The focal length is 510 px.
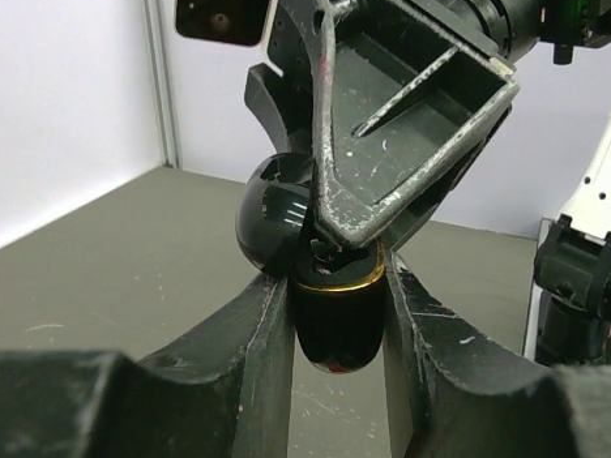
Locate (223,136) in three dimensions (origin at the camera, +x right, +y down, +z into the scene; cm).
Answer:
(-15.8, -18.1, 99.8)

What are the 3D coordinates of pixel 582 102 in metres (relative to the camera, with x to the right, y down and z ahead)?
(0.398, -0.181, 0.696)

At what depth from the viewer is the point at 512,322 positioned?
0.59 metres

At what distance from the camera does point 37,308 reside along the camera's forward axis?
0.63 metres

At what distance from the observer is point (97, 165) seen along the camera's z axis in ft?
3.01

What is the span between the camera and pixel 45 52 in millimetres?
780

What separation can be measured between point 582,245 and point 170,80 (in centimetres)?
81.0

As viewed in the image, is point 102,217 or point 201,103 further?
point 201,103

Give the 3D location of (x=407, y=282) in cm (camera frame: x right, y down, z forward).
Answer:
(2.4, 1.2, 11.9)

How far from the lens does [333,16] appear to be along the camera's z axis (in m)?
0.16

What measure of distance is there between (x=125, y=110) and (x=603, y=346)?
2.773ft

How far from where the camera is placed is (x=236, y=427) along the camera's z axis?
0.07 meters

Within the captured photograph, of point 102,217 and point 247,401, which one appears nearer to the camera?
point 247,401

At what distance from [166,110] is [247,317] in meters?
0.99

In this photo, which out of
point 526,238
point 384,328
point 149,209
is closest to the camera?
point 384,328

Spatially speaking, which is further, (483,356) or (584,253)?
(584,253)

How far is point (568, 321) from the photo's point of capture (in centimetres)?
48.5

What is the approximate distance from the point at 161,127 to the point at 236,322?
1.01m

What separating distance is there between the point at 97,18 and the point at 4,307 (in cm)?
49.2

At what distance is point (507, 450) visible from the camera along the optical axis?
1.71 inches

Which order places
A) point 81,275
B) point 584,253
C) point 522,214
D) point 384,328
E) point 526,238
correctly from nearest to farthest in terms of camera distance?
point 384,328, point 584,253, point 81,275, point 526,238, point 522,214

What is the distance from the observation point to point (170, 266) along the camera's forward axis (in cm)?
70.4

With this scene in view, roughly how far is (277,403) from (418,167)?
7.4 centimetres
